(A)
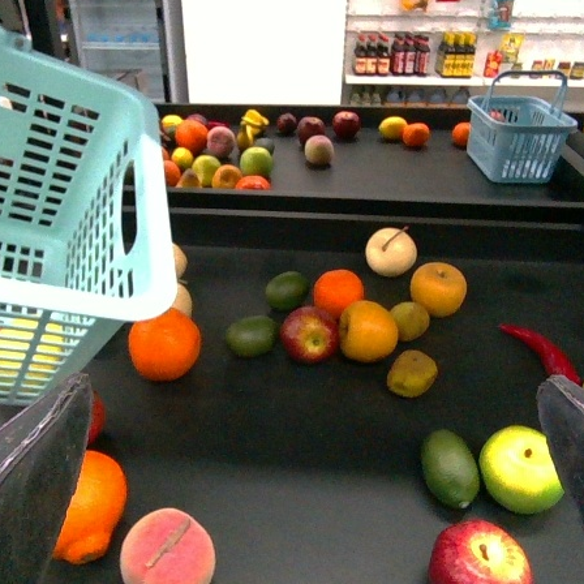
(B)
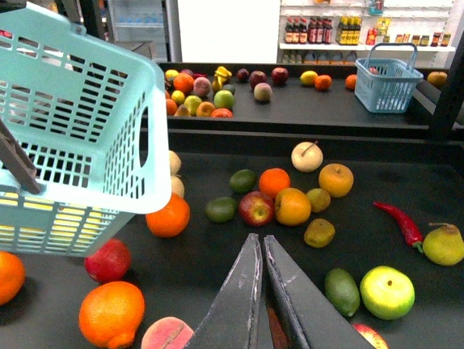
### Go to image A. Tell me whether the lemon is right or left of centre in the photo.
right

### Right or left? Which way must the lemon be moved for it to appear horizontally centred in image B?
left

